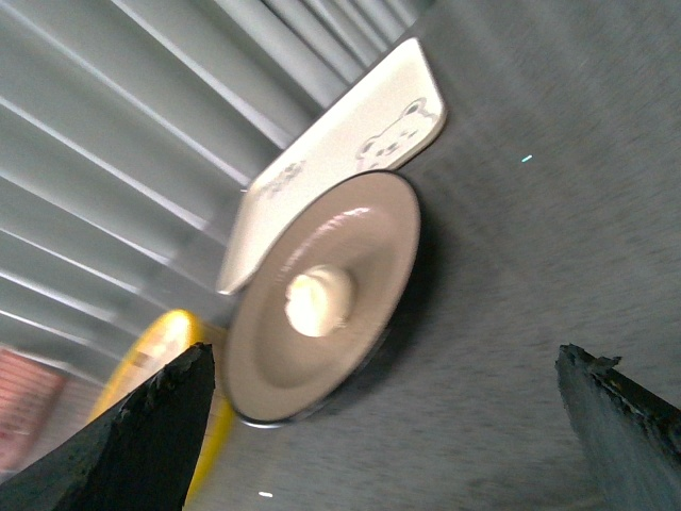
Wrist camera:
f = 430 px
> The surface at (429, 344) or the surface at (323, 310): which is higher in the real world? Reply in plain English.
The surface at (323, 310) is higher.
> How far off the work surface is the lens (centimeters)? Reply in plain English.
The camera is at 20.9cm.
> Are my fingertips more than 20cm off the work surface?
No.
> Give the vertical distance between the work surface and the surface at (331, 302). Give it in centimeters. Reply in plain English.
Its height is 4.3cm.
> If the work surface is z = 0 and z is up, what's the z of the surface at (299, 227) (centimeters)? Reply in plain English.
It's 4.7cm up.
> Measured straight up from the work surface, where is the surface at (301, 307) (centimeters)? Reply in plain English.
It's 5.4cm up.
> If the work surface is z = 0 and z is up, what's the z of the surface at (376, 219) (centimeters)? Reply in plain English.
Its height is 3.0cm.
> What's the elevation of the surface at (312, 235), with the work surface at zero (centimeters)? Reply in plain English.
It's 3.7cm up.
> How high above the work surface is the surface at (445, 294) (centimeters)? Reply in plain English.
Its height is 0.0cm.
